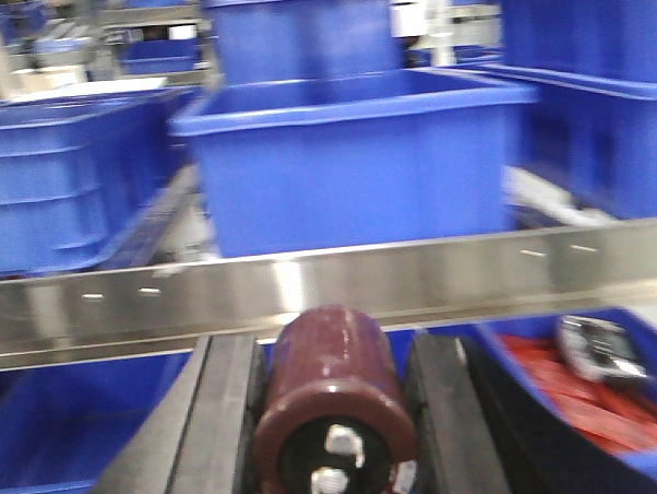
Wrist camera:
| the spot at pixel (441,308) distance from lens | 23.6 in. |
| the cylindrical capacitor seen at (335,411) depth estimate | 3.8 in. |
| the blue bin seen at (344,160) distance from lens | 22.1 in. |
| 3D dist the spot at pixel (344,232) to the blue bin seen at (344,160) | 3.2 in. |
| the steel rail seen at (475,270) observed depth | 23.1 in. |
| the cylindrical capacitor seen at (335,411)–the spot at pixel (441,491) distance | 1.0 in. |
